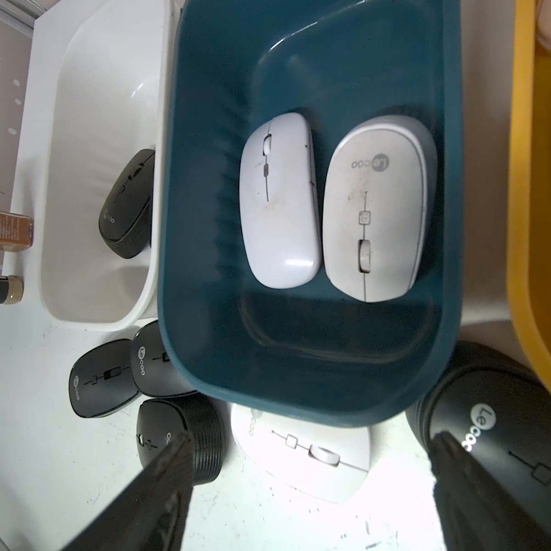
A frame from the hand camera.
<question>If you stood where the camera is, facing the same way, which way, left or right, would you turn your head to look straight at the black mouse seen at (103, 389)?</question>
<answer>Left</answer>
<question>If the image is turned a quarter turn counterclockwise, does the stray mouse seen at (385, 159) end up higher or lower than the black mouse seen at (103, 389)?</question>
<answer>Higher</answer>
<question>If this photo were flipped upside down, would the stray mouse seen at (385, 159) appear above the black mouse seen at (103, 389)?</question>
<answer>No</answer>
